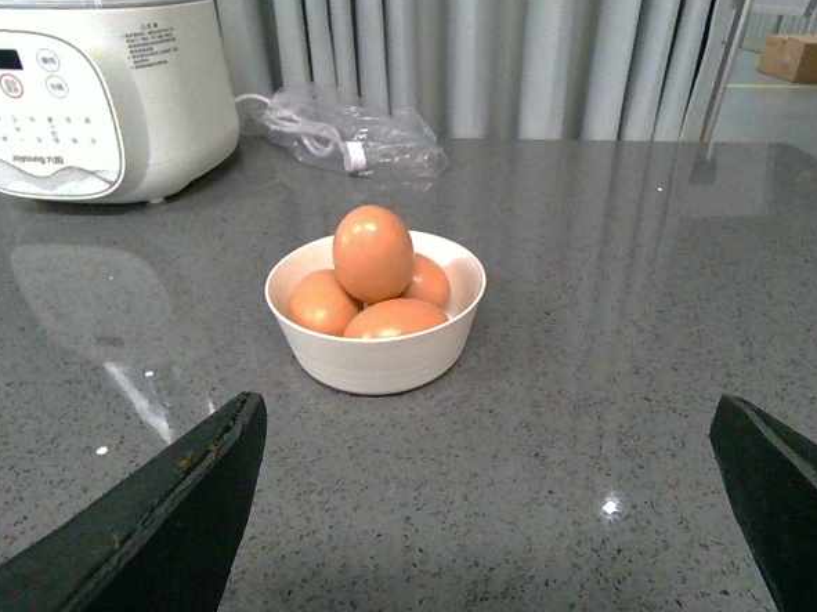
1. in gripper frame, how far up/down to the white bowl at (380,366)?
Down 3.7 in
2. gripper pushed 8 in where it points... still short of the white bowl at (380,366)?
no
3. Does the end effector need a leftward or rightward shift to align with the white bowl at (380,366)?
Left!
